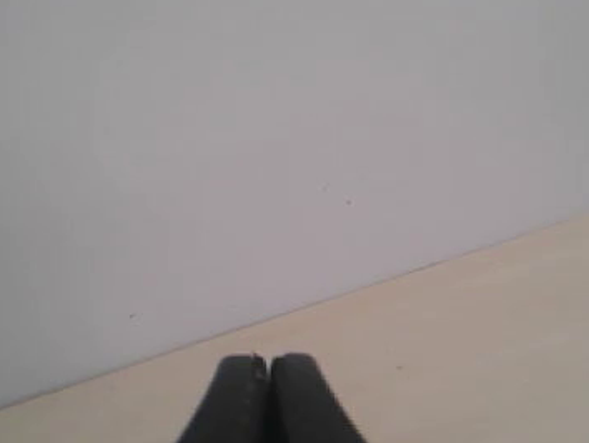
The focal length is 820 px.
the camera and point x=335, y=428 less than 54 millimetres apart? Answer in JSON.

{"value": false}

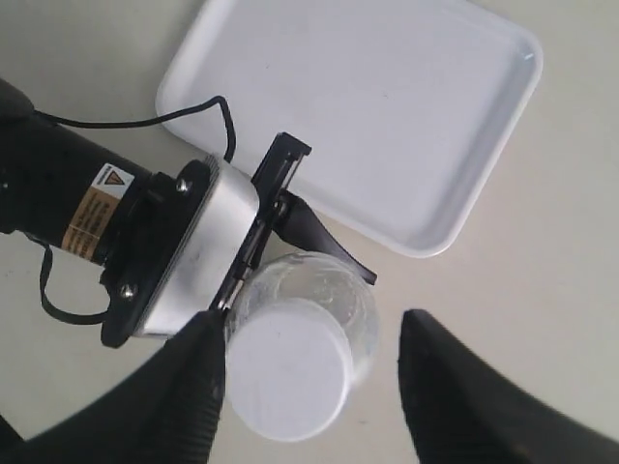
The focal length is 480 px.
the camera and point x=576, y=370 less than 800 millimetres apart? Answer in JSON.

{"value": true}

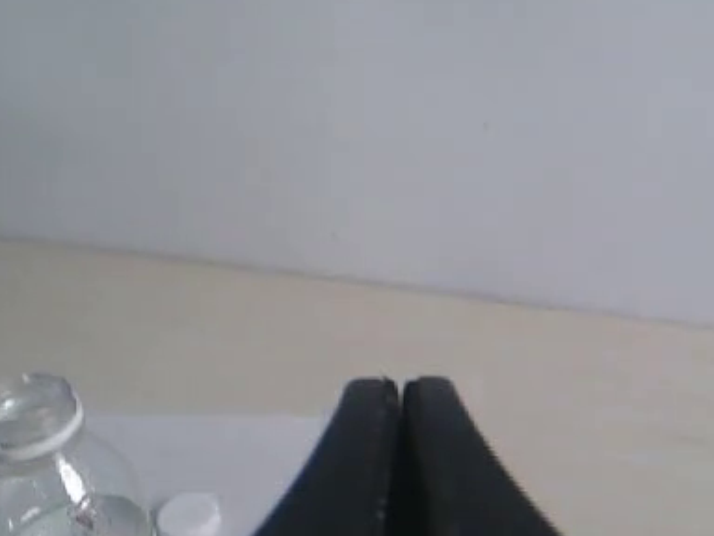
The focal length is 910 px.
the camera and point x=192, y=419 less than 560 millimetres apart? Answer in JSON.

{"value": false}

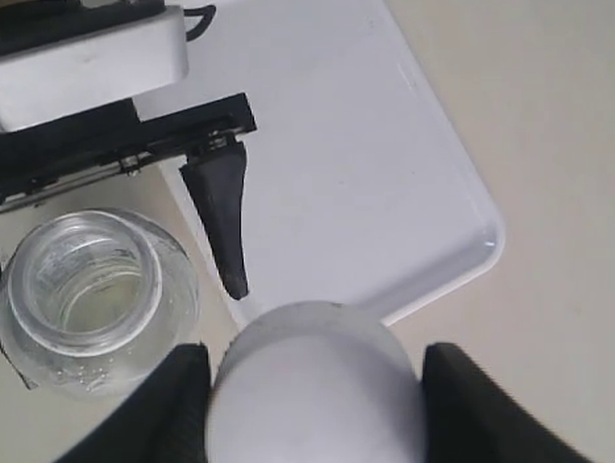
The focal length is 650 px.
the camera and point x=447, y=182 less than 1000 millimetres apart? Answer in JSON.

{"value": true}

